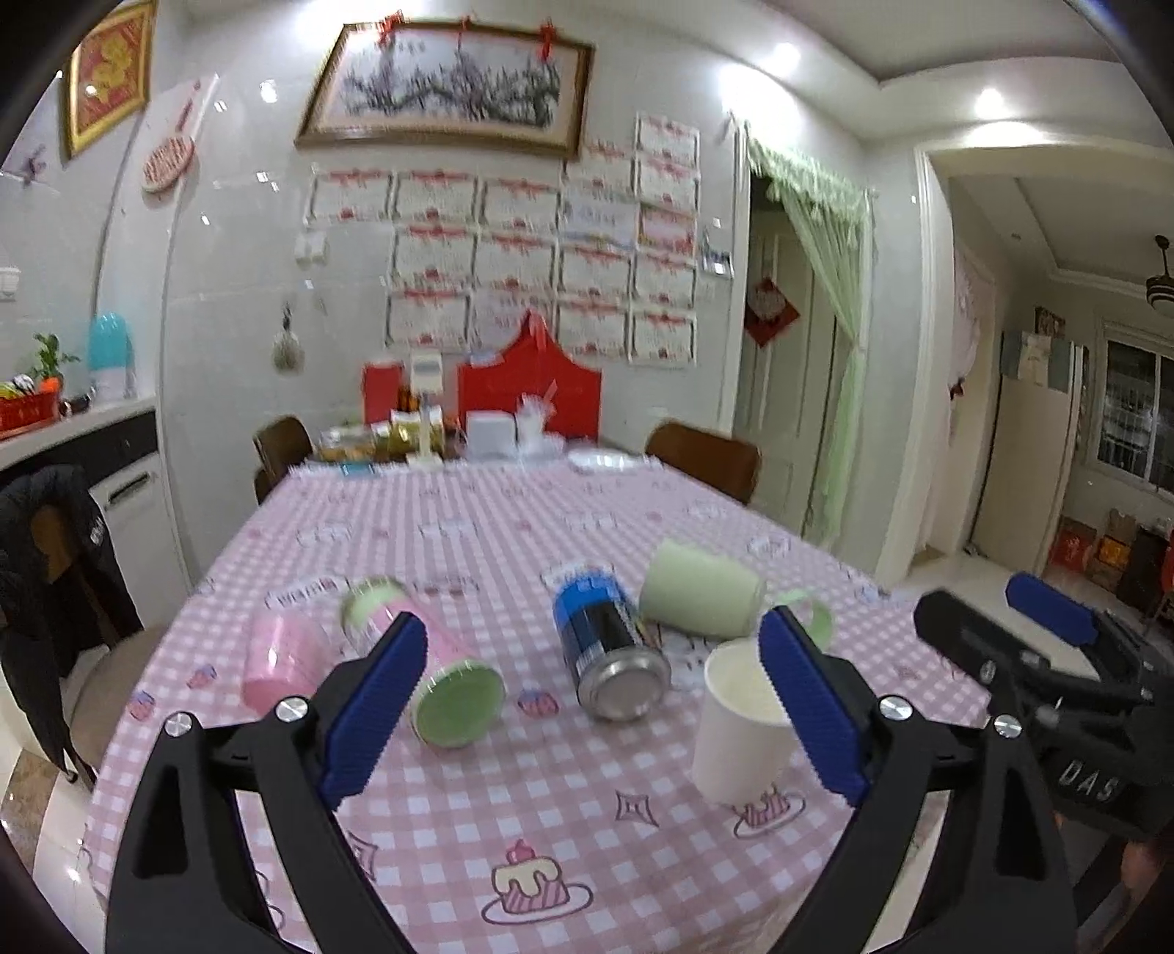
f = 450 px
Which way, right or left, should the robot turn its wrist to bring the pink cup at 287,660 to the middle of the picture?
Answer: left
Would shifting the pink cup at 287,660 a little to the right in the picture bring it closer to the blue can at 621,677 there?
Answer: yes
